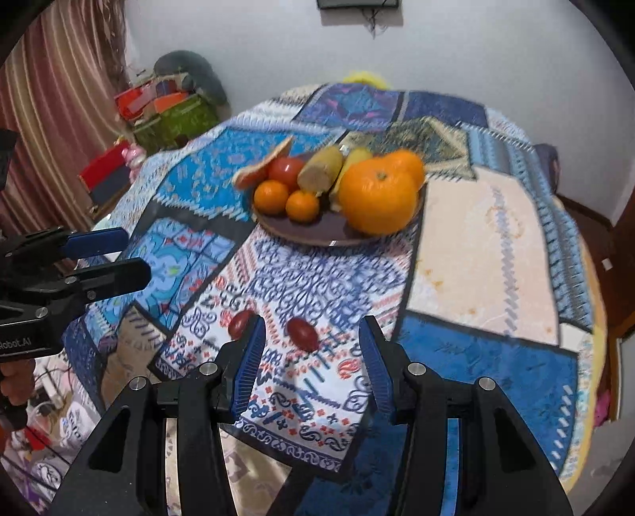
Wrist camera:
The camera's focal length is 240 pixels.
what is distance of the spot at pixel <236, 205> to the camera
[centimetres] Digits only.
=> 28.0
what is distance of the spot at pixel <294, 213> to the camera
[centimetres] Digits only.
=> 24.0
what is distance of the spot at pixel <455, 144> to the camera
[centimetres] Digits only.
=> 34.3
